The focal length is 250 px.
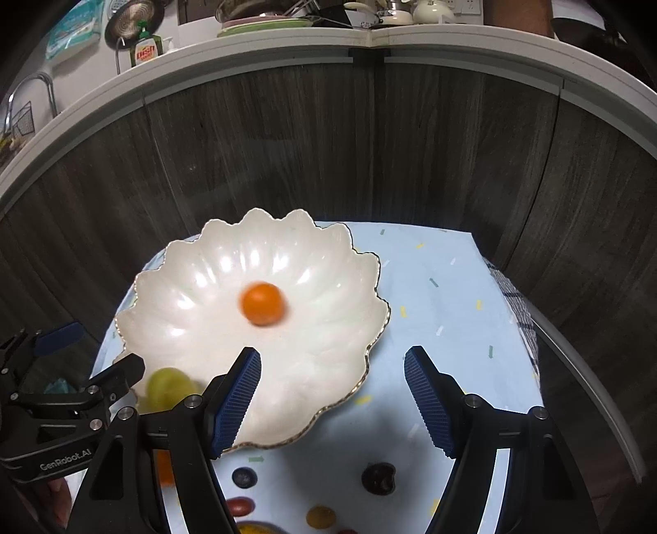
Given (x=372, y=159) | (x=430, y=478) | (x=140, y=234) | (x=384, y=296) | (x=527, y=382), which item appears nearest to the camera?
(x=430, y=478)

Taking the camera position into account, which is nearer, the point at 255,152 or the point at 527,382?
the point at 527,382

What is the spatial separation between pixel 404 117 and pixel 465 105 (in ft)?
0.482

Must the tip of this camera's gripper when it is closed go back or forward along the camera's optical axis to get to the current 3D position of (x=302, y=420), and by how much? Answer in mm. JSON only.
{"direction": "forward", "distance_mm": 31}

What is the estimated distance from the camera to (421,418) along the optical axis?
194mm

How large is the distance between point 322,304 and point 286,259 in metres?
0.077

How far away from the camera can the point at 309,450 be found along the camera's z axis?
18.4 centimetres

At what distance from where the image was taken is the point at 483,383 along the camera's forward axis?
0.205 meters

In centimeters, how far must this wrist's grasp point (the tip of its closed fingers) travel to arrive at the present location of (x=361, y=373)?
4.9

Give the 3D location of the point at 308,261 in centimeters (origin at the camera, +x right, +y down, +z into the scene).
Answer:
(-2.8, -2.6, 30.2)

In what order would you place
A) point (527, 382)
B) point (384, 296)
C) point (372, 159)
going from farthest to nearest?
point (372, 159)
point (384, 296)
point (527, 382)

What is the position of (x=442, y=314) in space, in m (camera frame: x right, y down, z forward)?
(0.125, 0.035, 0.268)

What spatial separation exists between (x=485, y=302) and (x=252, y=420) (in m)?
0.284

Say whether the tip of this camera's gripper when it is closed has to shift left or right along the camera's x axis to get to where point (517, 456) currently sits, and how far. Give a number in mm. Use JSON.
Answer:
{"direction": "right", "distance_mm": 60}

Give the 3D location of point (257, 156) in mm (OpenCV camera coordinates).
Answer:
(-140, -239, 421)

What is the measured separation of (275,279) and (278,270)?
0.011 m

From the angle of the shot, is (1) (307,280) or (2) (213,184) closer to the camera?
(1) (307,280)

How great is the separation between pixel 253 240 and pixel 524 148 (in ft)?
1.276

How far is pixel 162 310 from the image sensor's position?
25.8 cm

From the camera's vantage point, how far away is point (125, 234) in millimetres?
364

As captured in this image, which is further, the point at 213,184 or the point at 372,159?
the point at 372,159

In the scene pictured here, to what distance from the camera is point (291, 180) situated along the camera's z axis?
0.492 m

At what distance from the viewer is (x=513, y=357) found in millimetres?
214

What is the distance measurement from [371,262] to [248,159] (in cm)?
33.8

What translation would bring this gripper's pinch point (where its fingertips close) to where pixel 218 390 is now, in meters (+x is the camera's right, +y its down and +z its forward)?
(-0.042, 0.001, -0.051)

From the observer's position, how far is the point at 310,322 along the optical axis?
0.883ft

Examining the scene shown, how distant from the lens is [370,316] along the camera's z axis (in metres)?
0.218
